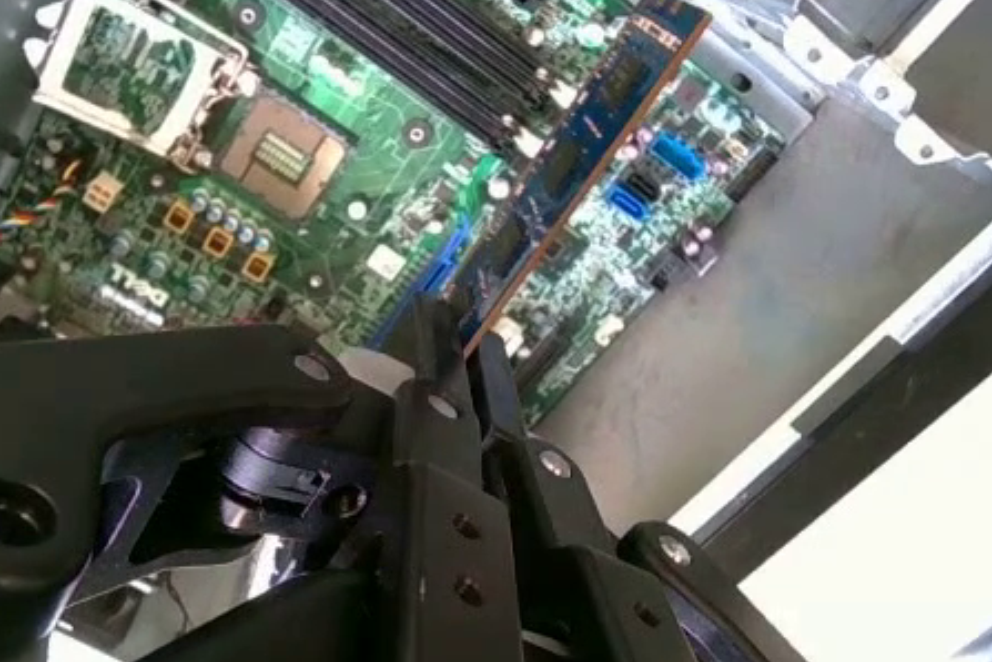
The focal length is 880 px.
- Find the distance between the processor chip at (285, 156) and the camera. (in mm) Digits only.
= 345
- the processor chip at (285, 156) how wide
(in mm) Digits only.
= 40
